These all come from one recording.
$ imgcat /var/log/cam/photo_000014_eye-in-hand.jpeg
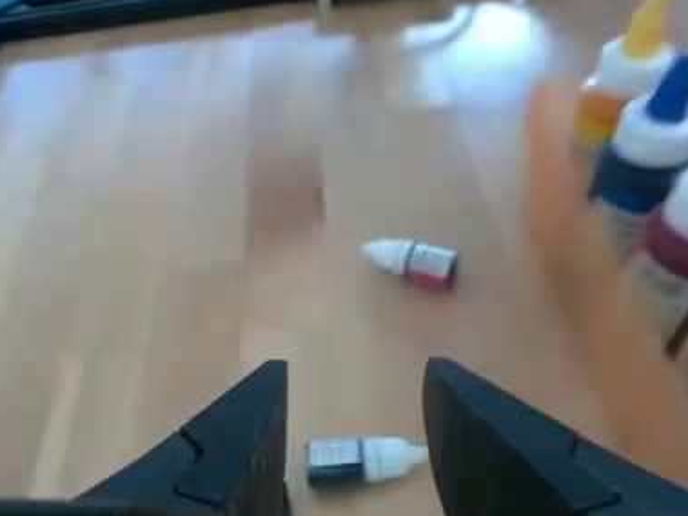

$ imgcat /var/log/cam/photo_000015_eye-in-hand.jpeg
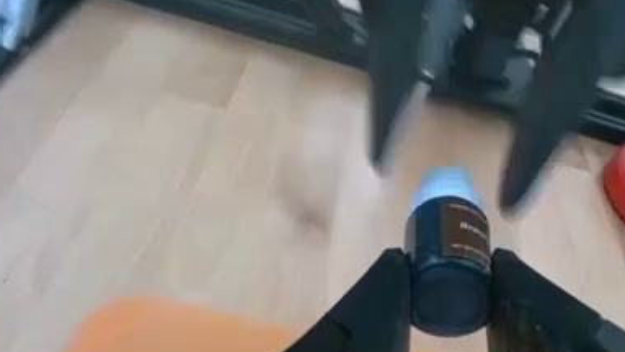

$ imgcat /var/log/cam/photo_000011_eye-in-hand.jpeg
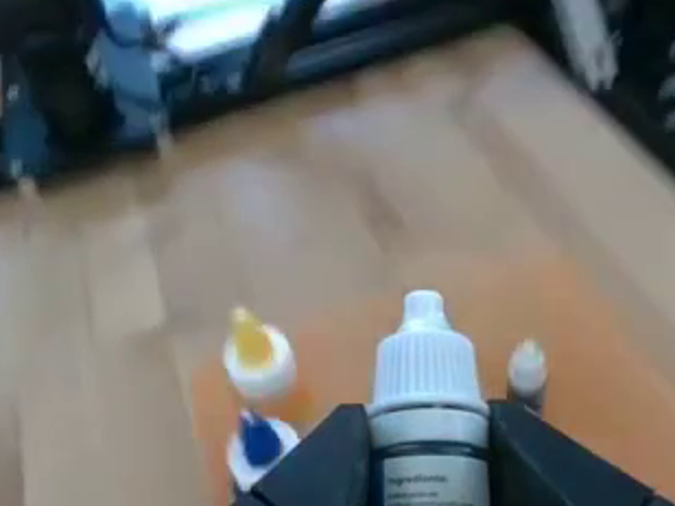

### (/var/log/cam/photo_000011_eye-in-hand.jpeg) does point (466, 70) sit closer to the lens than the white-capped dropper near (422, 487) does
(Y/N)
N

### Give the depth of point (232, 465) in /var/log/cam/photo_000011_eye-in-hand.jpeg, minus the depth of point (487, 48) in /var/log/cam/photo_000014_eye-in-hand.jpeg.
-213mm

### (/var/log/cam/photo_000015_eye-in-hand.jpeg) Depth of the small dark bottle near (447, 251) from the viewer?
97mm

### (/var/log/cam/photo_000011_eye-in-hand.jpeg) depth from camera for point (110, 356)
416mm

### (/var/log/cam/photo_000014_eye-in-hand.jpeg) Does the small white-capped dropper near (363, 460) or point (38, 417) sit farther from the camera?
point (38, 417)

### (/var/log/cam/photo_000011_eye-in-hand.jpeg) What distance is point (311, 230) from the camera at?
469mm

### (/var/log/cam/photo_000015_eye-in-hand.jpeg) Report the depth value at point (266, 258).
326mm

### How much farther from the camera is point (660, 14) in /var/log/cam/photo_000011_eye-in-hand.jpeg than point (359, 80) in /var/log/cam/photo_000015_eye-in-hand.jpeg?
153mm

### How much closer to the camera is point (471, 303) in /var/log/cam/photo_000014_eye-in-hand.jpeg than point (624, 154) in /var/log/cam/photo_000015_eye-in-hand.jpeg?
153mm

